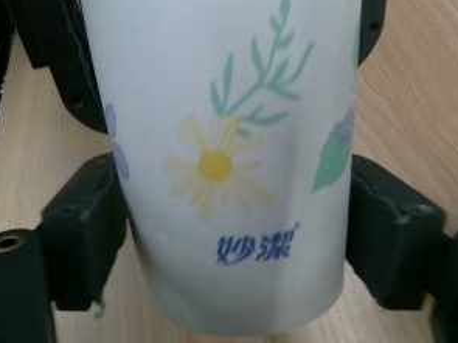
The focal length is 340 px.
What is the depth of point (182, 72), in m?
0.050
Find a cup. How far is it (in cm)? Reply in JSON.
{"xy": [224, 45], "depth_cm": 4.8}
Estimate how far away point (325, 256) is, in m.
0.068
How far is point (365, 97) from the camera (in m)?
0.207
